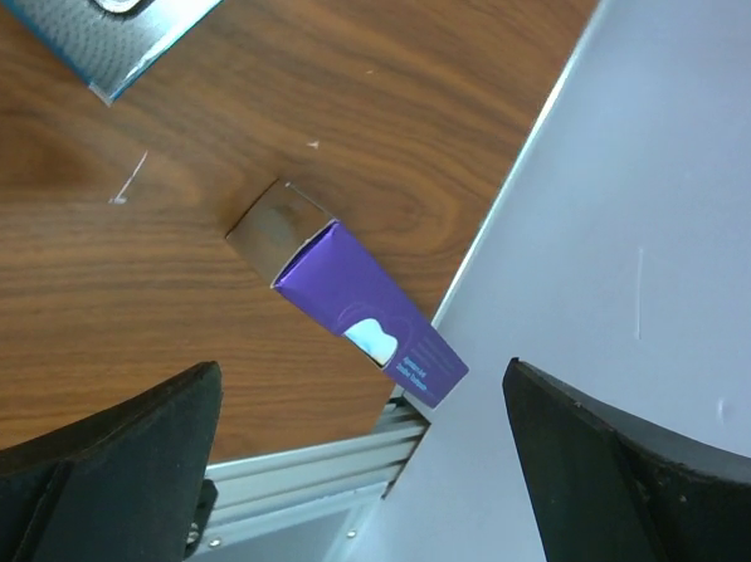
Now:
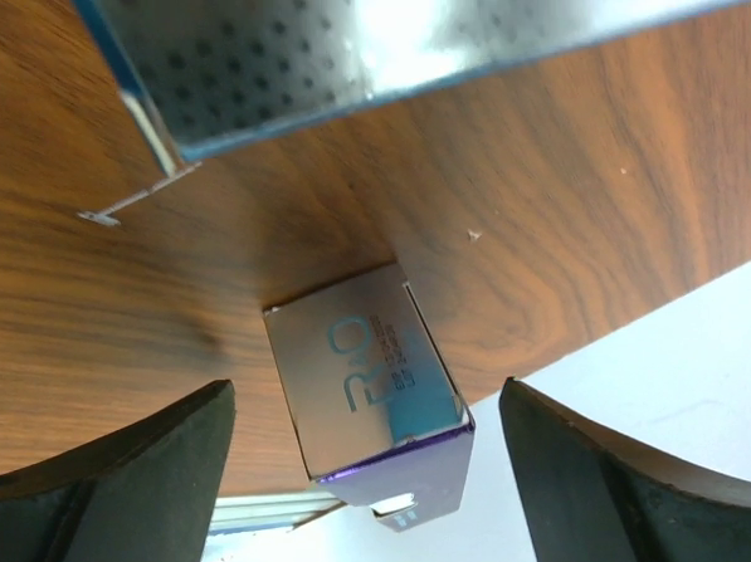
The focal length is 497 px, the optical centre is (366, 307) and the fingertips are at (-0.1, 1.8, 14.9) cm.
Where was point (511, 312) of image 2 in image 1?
[393, 194]
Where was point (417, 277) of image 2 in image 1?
[301, 185]
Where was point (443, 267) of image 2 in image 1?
[312, 172]
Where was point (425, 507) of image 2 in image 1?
[425, 361]
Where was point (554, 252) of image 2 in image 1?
[379, 138]
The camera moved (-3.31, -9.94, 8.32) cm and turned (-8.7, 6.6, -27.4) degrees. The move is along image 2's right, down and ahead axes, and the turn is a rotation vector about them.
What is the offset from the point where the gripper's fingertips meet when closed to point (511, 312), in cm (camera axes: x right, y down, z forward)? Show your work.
In image 1: (393, 194)
Lens distortion: small
With the camera's turn undone = (393, 194) rotated by (8.7, -6.6, 27.4) degrees = (407, 128)
Shift in y = 128 - 312 = -184 px
Pixels from centre = 128 - 307 = -179 px
Depth = (focal length * move down - pixels from centre * move ahead) / shift = (497 * (-9.94) - (-179) * 8.32) / (-184) = (-4940.18 - (-1489.28)) / (-184) = -3450.9 / (-184) = 18.8 cm
Right of the camera = (x - centre x) * depth / focal length = (511 - 366) * 18.8 / 497 = 5.5 cm
Down from the camera = (y - centre y) * depth / focal length = (312 - 307) * 18.8 / 497 = 0.2 cm
From the fingertips = (right, down, depth) - fingertips = (5.5, 0.2, 18.8) - (-0.1, 1.8, 14.9) = (5.6, -1.6, 3.9) cm
Between the fingers? no
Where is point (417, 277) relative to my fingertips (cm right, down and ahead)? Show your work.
In image 1: (301, 185)
Lens distortion: small
With the camera's turn undone = (301, 185) rotated by (8.7, -6.6, 27.4) degrees = (326, 70)
Shift in y = 70 - 277 = -207 px
Pixels from centre = 70 - 307 = -237 px
Depth = (focal length * move down - pixels from centre * move ahead) / shift = (497 * (-9.94) - (-237) * 8.32) / (-207) = (-4940.18 - (-1971.84)) / (-207) = -2968.34 / (-207) = 14.3 cm
Right of the camera = (x - centre x) * depth / focal length = (417 - 366) * 14.3 / 497 = 1.5 cm
Down from the camera = (y - centre y) * depth / focal length = (277 - 307) * 14.3 / 497 = -0.9 cm
From the fingertips = (right, down, depth) - fingertips = (1.5, -0.9, 14.3) - (-0.1, 1.8, 14.9) = (1.6, -2.7, -0.6) cm
Between the fingers? no
